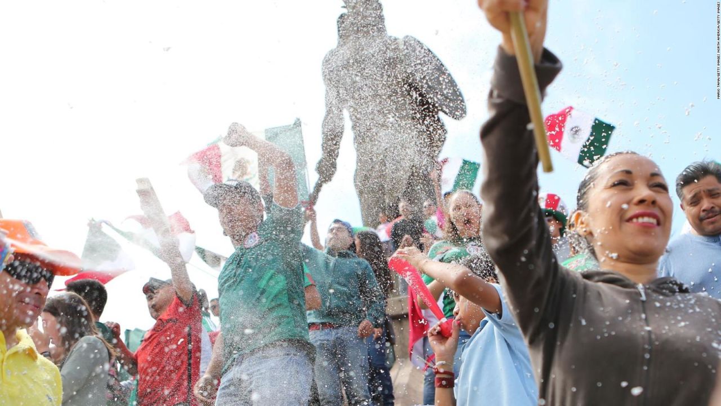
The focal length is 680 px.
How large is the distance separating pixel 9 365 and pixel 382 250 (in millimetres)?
4163

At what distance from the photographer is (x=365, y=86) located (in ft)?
25.1

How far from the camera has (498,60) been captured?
1.43 m

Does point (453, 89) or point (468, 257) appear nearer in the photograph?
point (468, 257)

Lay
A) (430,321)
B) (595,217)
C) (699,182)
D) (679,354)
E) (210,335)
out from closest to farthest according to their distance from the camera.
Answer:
(679,354), (595,217), (699,182), (430,321), (210,335)

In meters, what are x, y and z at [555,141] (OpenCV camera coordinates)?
(1.36, -0.43, 4.71)

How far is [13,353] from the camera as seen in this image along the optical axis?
2.76 meters

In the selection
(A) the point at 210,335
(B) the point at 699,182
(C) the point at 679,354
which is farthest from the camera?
(A) the point at 210,335

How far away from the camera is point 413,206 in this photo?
290 inches

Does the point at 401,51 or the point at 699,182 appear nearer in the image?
the point at 699,182

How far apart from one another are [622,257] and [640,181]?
219 mm

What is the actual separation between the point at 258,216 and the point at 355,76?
3.89 meters

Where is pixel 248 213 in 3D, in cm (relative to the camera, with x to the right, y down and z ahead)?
(-66, 6, 399)

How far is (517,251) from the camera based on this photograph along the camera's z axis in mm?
1583

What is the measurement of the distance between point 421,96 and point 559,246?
12.6ft

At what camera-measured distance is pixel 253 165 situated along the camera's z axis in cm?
611

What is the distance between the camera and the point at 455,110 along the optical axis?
24.1ft

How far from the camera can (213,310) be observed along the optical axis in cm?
773

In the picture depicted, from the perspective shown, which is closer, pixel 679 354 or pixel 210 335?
pixel 679 354

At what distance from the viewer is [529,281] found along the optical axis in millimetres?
1614

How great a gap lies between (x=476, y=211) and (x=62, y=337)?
108 inches

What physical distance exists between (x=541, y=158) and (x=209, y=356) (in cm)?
459

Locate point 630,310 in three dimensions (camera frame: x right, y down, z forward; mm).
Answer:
(653, 261, 1639)
